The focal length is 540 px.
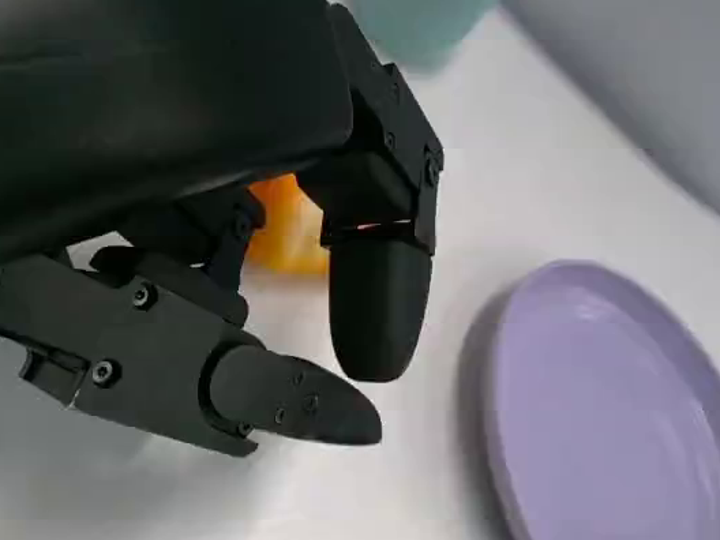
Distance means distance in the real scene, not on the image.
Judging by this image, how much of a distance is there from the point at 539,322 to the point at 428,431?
0.318 ft

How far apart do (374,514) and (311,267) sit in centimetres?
9.6

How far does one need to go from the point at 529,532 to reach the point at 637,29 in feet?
1.383

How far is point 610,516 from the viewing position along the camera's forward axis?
0.815 ft

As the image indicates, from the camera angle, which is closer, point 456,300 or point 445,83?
point 456,300

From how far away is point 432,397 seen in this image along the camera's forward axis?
0.749 feet

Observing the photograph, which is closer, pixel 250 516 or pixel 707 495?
pixel 250 516

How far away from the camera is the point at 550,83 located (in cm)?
40.5

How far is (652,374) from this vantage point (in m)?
0.313

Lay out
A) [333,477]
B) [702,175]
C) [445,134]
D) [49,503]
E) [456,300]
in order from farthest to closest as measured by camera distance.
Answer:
[702,175], [445,134], [456,300], [333,477], [49,503]

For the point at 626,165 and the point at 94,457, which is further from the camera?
the point at 626,165

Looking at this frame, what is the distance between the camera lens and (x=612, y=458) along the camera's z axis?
0.873 feet

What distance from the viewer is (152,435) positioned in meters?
0.168

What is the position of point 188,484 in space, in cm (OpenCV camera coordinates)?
(-5.4, 6.8, 16.7)

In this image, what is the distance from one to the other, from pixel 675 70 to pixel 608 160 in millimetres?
129

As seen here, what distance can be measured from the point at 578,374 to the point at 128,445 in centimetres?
21.9

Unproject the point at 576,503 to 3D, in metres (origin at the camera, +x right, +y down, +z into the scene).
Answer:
(0.098, 0.107, 0.241)

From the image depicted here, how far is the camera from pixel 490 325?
26.3 centimetres

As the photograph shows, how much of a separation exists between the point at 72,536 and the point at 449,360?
0.156 meters

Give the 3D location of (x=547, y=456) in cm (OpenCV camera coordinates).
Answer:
(8.6, 8.6, 24.5)

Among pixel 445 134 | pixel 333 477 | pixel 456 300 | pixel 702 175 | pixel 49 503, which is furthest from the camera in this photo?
pixel 702 175

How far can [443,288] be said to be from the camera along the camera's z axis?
0.258 meters

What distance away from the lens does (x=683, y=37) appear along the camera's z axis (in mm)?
434
